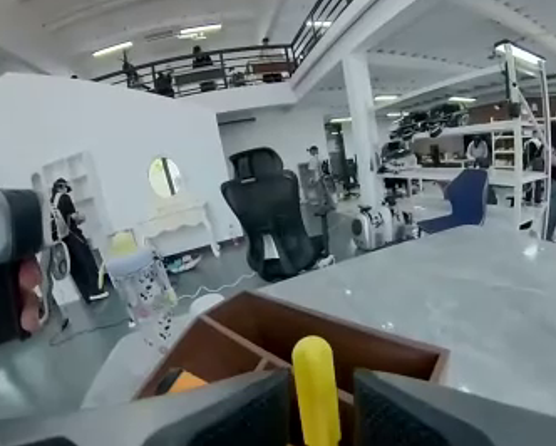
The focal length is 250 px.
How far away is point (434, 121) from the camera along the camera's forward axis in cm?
209.1

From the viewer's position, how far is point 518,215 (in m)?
1.419

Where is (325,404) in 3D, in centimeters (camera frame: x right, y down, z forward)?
(2.2, 9.0, 10.6)

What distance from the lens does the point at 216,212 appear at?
3.948 m

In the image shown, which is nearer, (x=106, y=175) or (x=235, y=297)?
(x=235, y=297)

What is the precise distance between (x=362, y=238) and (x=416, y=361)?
9.439 feet

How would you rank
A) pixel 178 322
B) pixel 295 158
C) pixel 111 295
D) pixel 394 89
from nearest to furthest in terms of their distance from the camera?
pixel 178 322, pixel 111 295, pixel 394 89, pixel 295 158

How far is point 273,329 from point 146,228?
377.2cm

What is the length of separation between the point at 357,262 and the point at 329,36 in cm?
380.6

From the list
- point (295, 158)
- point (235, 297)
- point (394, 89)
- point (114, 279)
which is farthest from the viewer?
point (295, 158)

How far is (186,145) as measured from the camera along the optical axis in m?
3.693

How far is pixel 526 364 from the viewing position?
0.704ft

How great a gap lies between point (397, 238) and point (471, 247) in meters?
2.327

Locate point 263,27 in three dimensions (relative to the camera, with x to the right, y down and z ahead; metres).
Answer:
(-0.530, -5.330, 6.149)

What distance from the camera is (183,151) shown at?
3.697 metres

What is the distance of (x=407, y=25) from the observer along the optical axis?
8.157 feet

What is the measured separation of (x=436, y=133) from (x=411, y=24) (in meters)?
1.684

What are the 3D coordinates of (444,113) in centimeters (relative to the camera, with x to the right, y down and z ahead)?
(154.0, -108.7, 201.6)

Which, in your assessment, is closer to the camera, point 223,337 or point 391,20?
point 223,337

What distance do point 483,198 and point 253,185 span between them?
5.293ft

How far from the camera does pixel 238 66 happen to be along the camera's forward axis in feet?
16.632

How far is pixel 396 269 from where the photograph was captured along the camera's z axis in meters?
0.598

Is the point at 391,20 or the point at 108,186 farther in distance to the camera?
the point at 108,186
